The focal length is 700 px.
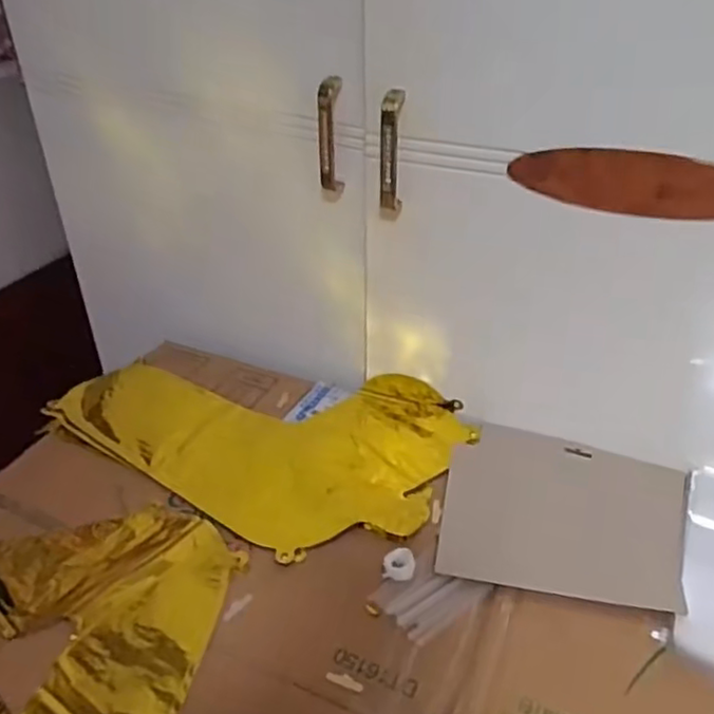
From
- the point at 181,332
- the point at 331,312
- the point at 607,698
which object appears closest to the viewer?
the point at 607,698

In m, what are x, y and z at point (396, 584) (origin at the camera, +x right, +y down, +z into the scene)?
(0.032, 0.184, 0.566)

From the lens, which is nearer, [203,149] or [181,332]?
[203,149]

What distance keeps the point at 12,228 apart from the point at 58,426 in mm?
611

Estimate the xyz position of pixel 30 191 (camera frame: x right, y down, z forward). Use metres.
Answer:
(-0.568, -0.287, 1.215)

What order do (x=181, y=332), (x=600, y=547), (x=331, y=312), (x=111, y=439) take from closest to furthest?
(x=600, y=547)
(x=111, y=439)
(x=331, y=312)
(x=181, y=332)

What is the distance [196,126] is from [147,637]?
573mm

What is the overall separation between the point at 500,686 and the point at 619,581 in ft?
0.542

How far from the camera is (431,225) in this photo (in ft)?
2.309

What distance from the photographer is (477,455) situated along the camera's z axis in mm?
702

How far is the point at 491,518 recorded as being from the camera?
0.650 meters

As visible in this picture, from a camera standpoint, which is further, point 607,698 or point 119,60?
point 119,60

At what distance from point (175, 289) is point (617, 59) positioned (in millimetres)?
584

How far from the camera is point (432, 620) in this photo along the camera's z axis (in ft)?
1.769

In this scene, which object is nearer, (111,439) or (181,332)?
(111,439)

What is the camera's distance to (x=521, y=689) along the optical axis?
496mm

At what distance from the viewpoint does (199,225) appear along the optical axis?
0.879 metres

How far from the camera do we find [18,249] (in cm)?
122.8

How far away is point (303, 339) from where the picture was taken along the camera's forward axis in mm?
861

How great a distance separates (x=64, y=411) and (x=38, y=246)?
63.8cm

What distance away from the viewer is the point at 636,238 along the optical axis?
65.2cm

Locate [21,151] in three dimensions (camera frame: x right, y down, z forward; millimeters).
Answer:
(-564, -346, 1176)

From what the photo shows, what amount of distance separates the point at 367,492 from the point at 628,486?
255mm
